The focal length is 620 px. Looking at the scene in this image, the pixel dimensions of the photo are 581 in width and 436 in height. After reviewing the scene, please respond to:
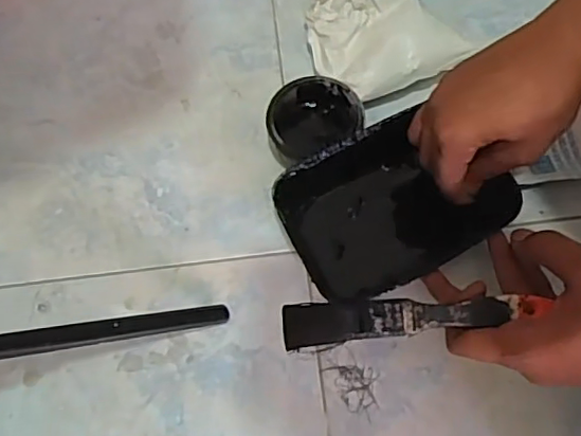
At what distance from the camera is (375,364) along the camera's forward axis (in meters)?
0.488

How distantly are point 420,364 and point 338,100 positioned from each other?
23.1 cm

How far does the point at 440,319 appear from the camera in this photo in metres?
0.400

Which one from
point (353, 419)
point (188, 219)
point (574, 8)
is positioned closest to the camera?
point (574, 8)

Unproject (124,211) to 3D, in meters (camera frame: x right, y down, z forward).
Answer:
(-0.143, -0.006, 0.538)

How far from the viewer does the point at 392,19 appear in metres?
0.544

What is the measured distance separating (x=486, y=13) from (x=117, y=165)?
1.212 feet

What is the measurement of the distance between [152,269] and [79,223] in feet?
0.254

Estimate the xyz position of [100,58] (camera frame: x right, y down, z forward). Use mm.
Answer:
(-181, -151, 593)

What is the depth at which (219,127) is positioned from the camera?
559 mm

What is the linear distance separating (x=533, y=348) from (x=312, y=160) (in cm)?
21.1

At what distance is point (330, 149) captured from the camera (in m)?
0.489

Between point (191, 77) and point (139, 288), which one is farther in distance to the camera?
point (191, 77)

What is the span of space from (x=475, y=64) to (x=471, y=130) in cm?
5.6

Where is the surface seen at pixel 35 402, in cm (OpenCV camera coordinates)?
(-19.8, 14.3, 48.4)

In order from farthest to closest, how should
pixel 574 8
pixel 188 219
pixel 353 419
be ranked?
pixel 188 219, pixel 353 419, pixel 574 8

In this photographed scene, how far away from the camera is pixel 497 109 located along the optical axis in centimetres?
38.7

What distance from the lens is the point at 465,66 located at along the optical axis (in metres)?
0.428

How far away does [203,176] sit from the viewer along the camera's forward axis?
0.544m

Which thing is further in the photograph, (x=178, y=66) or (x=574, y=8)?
(x=178, y=66)

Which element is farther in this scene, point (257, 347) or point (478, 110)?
point (257, 347)

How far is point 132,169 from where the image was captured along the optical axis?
1.804 ft

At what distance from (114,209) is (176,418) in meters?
0.184
